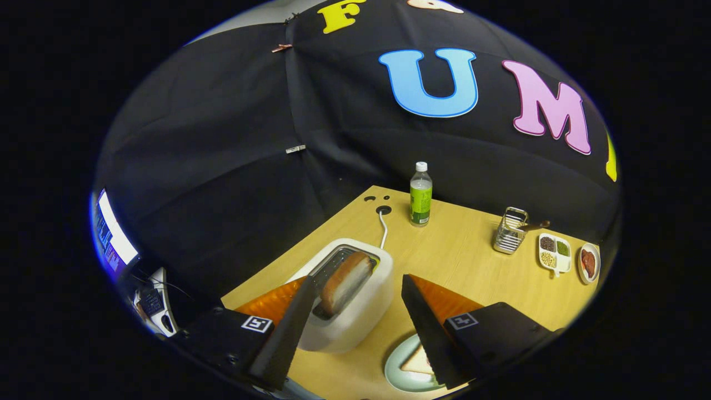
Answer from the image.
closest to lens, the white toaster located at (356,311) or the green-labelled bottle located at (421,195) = white toaster
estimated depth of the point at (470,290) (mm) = 305
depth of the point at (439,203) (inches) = 25.0
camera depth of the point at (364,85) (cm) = 54.5
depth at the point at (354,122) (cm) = 68.4
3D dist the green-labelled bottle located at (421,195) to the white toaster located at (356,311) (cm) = 39.0
